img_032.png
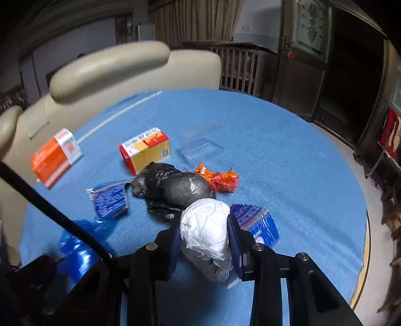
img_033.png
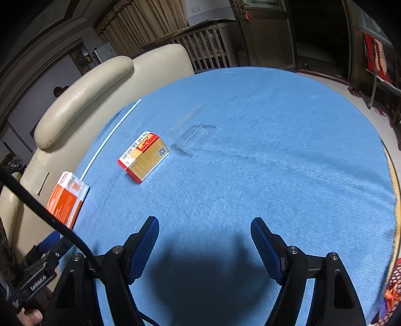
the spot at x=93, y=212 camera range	26.0 cm
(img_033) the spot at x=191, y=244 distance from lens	17.2 cm
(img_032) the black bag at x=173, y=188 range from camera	17.0 cm
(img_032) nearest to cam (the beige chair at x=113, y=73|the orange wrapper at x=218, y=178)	the orange wrapper
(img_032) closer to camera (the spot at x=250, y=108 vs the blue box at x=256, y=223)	the blue box at x=256, y=223
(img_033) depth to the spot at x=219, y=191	20.3 cm
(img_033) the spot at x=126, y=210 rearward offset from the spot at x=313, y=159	5.7 cm
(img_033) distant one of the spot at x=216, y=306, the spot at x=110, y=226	the spot at x=110, y=226
